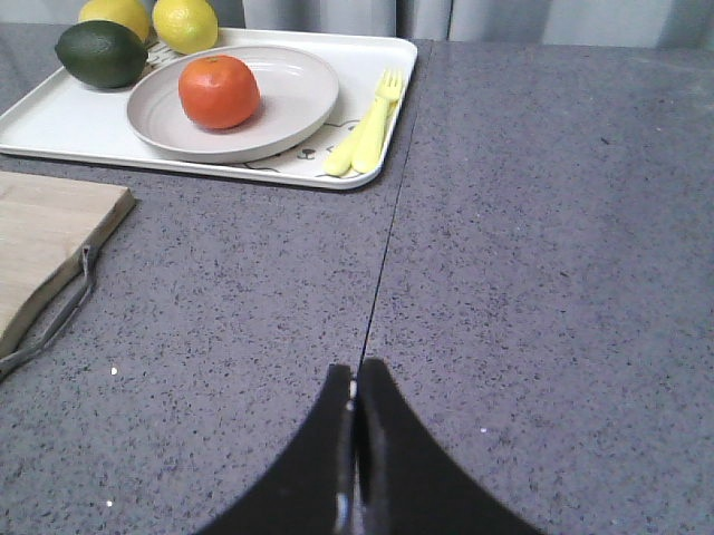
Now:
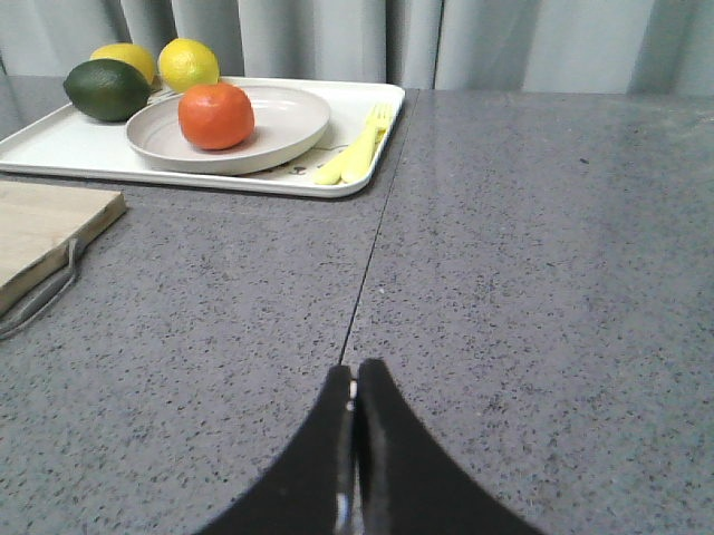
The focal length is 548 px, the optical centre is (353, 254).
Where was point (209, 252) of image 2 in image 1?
[221, 257]
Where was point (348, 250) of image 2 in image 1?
[360, 255]
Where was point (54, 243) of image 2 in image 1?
[67, 252]
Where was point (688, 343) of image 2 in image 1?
[696, 371]
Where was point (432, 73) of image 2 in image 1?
[447, 19]
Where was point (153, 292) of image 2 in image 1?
[170, 305]
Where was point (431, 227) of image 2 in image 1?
[444, 227]
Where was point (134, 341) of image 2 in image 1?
[156, 363]
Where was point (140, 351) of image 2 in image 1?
[162, 374]
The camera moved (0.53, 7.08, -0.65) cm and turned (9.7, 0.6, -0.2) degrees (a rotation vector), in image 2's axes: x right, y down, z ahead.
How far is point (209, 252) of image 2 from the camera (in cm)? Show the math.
Same point in image 1: (221, 257)
Lens distortion: small
With the camera's turn undone = (221, 257) rotated by (-9.7, -0.6, 0.2) degrees = (213, 350)
Parallax in y = 350 - 252 = 98 px
Pixels from centre = 350 - 254 = 96 px
Depth = (focal length * move down - pixels from centre * move ahead) / parallax = (548 * 7.08 - 96 * (-0.65)) / 98 = (3879.84 - (-62.4)) / 98 = 3942.24 / 98 = 40.2 cm
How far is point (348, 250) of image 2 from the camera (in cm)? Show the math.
Same point in image 1: (360, 255)
Lens distortion: small
With the camera's turn undone = (360, 255) rotated by (-9.7, -0.6, 0.2) degrees = (354, 349)
Parallax in y = 349 - 250 = 99 px
Pixels from centre = 349 - 254 = 95 px
Depth = (focal length * move down - pixels from centre * move ahead) / parallax = (548 * 7.08 - 95 * (-0.65)) / 99 = (3879.84 - (-61.75)) / 99 = 3941.59 / 99 = 39.8 cm
